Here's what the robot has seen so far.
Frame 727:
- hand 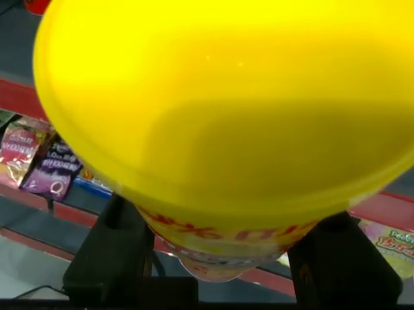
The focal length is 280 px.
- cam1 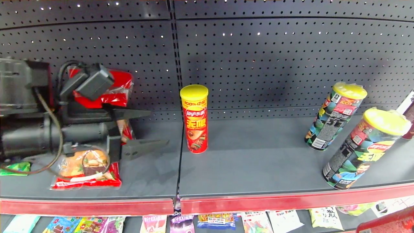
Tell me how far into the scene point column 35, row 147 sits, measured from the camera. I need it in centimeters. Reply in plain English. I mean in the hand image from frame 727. Measured from the camera, point column 35, row 147 is 71.7 cm away.
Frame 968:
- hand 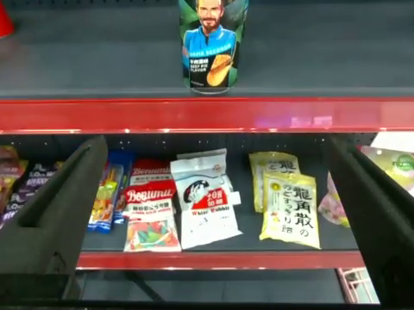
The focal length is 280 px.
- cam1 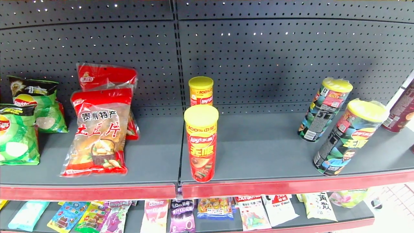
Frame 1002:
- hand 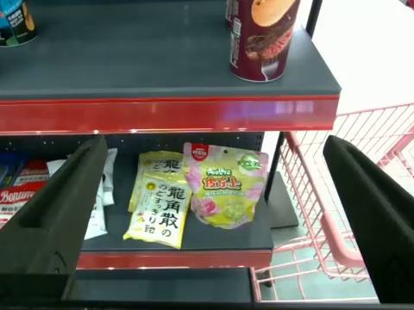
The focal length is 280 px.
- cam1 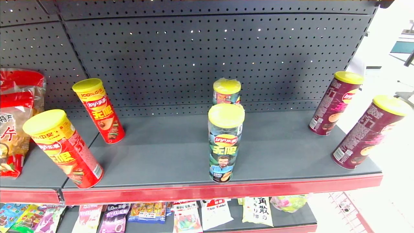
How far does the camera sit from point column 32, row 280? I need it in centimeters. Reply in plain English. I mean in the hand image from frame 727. Point column 32, row 280 is at a depth of 100.7 cm.
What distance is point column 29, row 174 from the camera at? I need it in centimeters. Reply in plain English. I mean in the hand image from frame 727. Relative to the camera, point column 29, row 174 sits at a depth of 70.3 cm.
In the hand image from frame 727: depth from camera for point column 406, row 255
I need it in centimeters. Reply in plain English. The estimated depth of point column 406, row 255 from the camera is 57.5 cm.
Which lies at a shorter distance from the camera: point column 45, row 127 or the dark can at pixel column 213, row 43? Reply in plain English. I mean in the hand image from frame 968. Looking at point column 45, row 127 and the dark can at pixel column 213, row 43, the camera sits closer to the dark can at pixel column 213, row 43.
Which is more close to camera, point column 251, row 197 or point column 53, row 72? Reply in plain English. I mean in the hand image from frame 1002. Between point column 251, row 197 and point column 53, row 72, the one more in the foreground is point column 53, row 72.
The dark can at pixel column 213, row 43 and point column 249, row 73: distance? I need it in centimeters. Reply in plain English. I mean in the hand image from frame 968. The estimated distance from point column 249, row 73 to the dark can at pixel column 213, row 43 is 8.4 cm.
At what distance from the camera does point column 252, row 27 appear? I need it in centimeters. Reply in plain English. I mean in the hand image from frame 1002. From the lens, point column 252, row 27 is about 28.8 cm away.
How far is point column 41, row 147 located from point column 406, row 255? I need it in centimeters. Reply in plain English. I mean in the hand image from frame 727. The 3D distance between point column 41, row 147 and point column 406, row 255 comes to 86.9 cm.
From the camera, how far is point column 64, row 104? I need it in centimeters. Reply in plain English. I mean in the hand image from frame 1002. From the look of it, point column 64, row 104 is 31.3 cm from the camera.
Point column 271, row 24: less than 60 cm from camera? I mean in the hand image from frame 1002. yes
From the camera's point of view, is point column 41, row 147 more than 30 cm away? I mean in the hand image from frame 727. yes
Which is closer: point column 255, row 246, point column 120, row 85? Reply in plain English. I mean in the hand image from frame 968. Of point column 255, row 246 and point column 120, row 85, the camera is closer to point column 120, row 85.
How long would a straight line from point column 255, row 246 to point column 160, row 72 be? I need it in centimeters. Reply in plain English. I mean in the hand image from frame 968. The distance from point column 255, row 246 to point column 160, row 72 is 44.5 cm.
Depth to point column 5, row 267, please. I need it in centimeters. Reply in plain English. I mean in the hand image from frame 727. The depth of point column 5, row 267 is 101.7 cm.
